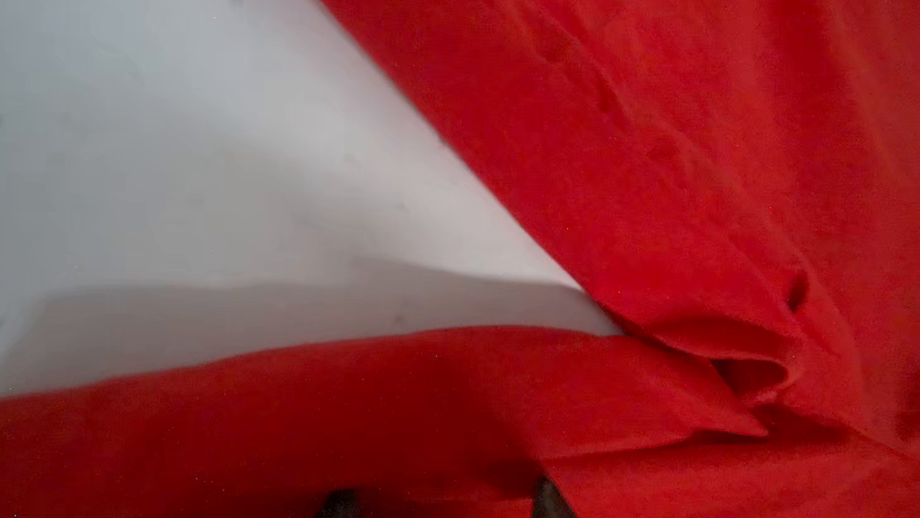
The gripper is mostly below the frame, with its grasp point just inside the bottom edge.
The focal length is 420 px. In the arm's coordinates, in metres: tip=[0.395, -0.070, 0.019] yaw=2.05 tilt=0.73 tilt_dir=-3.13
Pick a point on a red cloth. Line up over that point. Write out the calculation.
Red cloth: at (727, 83)
Spot straight below the gripper: (432, 495)
Gap right in the image ≈ 0.129 m
Gap up in the image ≈ 0.127 m
Image right, in the arm's axes = (cos(yaw), sin(yaw)) = (cos(2.05), sin(2.05)) = (-0.461, 0.887)
Image up, in the arm's axes = (-sin(yaw), cos(yaw)) = (-0.887, -0.461)
Move = gap right × image right + gap up × image up = 0.129 × (-0.461, 0.887) + 0.127 × (-0.887, -0.461) = (-0.172, 0.056) m
Goal = tip + move = (0.395, -0.070) + (-0.172, 0.056) = (0.223, -0.014) m
Length of the move = √((-0.172)² + 0.056²) = 0.181 m
Lined up to begin with (within 0.02 m)? 0.181 ≥ 0.02, so no
